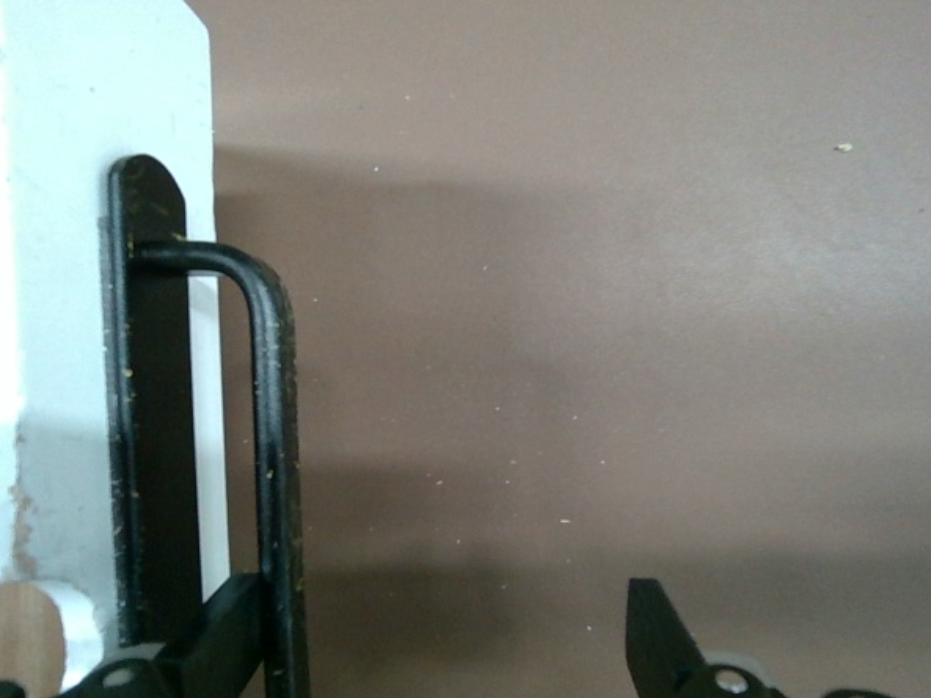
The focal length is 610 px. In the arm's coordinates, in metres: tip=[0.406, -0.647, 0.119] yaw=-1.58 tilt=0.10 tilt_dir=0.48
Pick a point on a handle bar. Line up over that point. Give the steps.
Handle bar: pixel (273, 471)
Going straight down, the gripper lands at: (479, 512)
Offset right in the picture ≈ -0.035 m
Offset up in the picture ≈ 0.043 m
Picture right, in the arm's axes = (cos(yaw), sin(yaw)) = (cos(-1.58), sin(-1.58)) = (-0.009, -1.000)
Picture up, in the arm's axes = (-sin(yaw), cos(yaw)) = (1.000, -0.009)
Move = offset right × picture right + offset up × picture up = -0.035 × (-0.009, -1.000) + 0.043 × (1.000, -0.009) = (0.043, 0.035) m
New position = tip + move = (0.406, -0.647) + (0.043, 0.035) = (0.449, -0.612) m
Distance to move = √(0.043² + 0.035²) = 0.055 m
Lined up already (within 0.02 m)? 0.055 ≥ 0.02, so no
